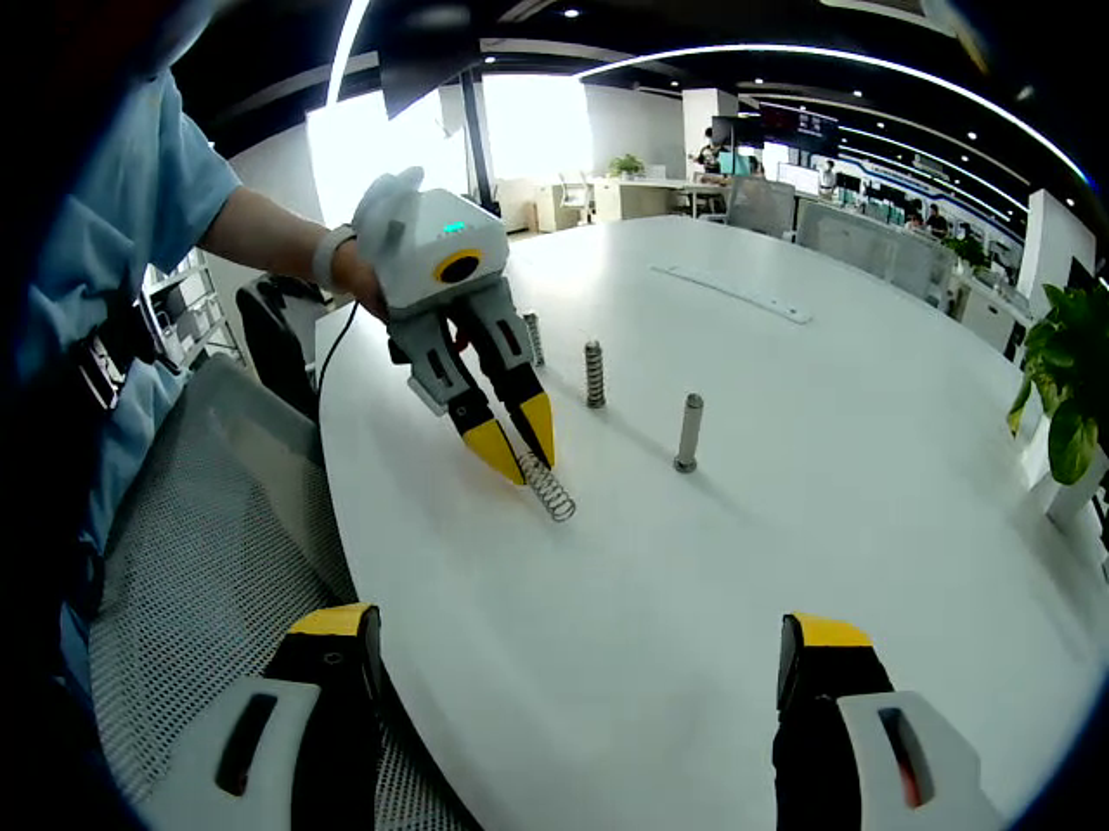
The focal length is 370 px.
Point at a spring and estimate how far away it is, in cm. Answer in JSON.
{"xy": [541, 480], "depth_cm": 22.7}
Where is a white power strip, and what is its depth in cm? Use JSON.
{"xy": [702, 277], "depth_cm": 55.1}
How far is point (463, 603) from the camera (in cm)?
19.4
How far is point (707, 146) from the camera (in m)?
2.96
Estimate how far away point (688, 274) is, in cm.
56.6
